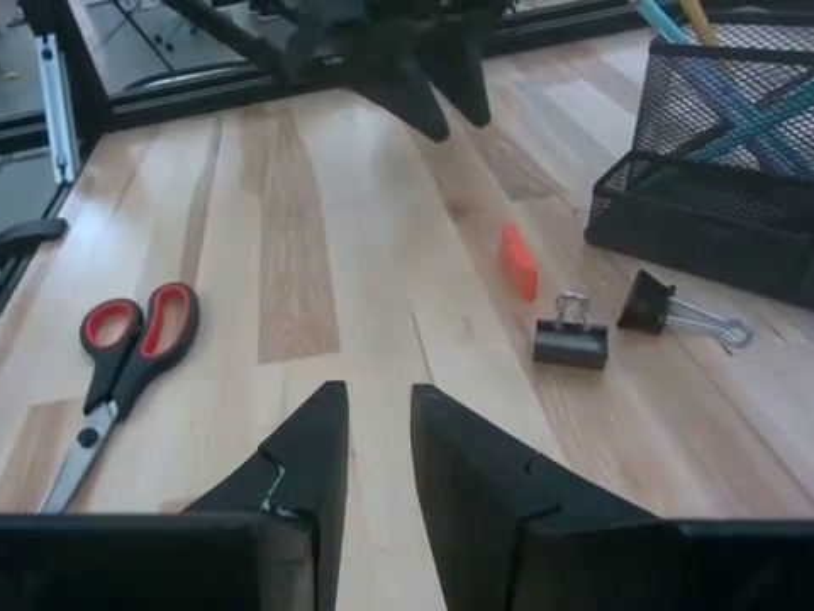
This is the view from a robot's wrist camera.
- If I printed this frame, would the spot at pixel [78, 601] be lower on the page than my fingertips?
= Yes.
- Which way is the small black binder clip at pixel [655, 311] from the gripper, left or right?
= right
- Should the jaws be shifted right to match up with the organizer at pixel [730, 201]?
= Yes.
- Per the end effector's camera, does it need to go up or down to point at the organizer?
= up
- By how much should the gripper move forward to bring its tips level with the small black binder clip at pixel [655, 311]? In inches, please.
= 6.2
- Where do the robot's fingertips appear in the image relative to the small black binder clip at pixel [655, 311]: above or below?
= Below.
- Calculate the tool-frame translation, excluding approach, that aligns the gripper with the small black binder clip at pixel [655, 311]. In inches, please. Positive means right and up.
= (6.0, -1.6)
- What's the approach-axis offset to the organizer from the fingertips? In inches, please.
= 6.9
